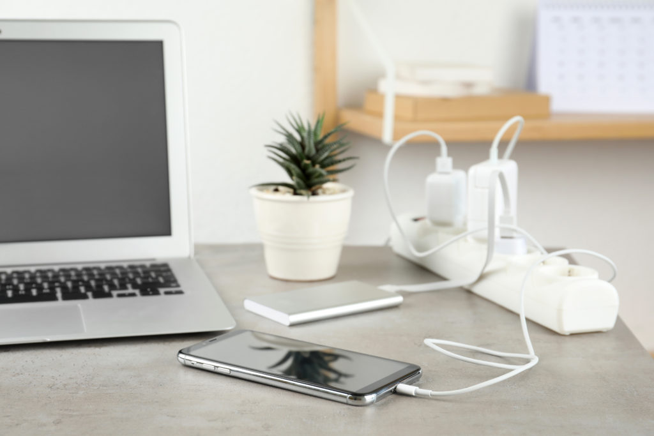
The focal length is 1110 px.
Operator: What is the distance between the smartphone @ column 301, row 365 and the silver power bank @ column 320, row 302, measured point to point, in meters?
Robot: Approximately 0.109 m.
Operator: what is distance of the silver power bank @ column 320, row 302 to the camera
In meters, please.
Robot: Approximately 0.723 m.
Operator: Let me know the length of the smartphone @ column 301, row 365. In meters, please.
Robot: Approximately 0.132 m.
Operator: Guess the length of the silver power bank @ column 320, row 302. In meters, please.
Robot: Approximately 0.102 m.
